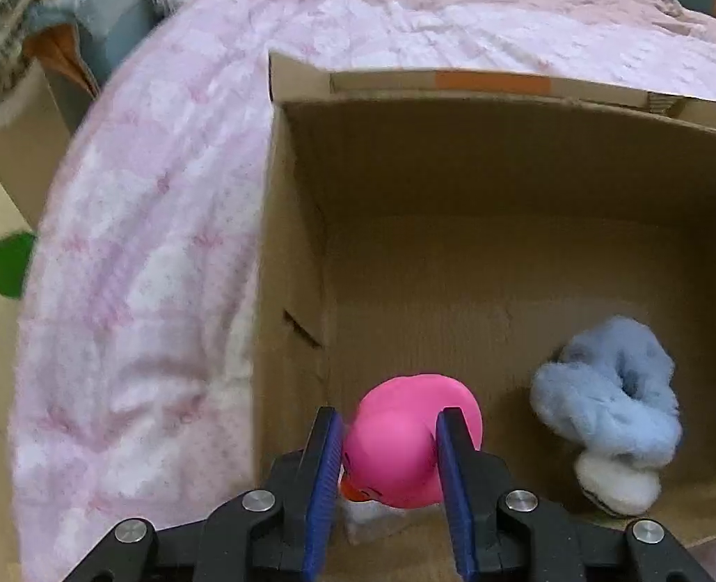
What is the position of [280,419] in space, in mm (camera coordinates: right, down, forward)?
(-29, 47, 150)

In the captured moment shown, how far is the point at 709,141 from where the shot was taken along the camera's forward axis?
0.152 meters

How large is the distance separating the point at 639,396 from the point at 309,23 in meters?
0.613

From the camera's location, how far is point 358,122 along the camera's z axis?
0.571 feet

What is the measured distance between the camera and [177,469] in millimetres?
209

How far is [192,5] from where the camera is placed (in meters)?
0.483

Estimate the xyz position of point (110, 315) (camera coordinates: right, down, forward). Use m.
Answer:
(-0.177, 0.015, 0.269)

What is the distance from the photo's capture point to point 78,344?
0.834 feet

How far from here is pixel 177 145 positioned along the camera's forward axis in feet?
1.141

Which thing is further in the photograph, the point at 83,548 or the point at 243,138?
the point at 243,138

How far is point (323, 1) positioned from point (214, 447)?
2.254ft

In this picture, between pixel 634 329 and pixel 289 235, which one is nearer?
pixel 289 235

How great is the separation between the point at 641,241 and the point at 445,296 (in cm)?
14.3

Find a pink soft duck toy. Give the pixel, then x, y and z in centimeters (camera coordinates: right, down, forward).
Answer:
(408,439), at (1.4, 4.1, 11.4)

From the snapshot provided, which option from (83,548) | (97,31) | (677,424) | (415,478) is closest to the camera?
(415,478)

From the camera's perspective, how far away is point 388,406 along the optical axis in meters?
0.129

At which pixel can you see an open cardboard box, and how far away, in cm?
(533, 168), 20.1 cm

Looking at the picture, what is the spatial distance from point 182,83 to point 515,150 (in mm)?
356

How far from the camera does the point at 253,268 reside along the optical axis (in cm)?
29.2
